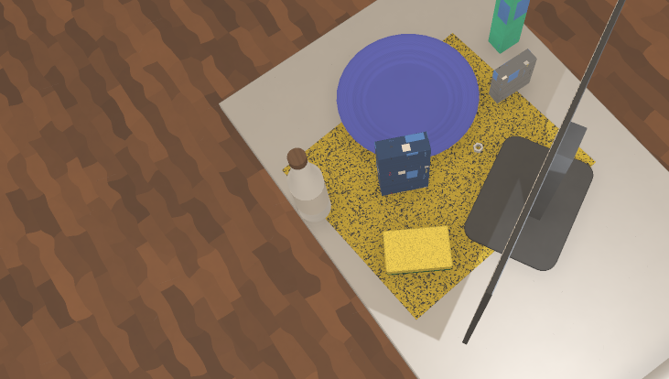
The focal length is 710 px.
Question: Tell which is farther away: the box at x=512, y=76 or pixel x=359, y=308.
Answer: pixel x=359, y=308

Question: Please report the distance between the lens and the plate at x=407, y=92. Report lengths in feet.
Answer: 4.5

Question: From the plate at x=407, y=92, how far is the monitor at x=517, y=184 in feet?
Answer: 0.9

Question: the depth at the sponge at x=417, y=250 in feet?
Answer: 4.0

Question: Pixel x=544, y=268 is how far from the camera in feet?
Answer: 4.0

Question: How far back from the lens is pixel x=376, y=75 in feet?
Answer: 4.6

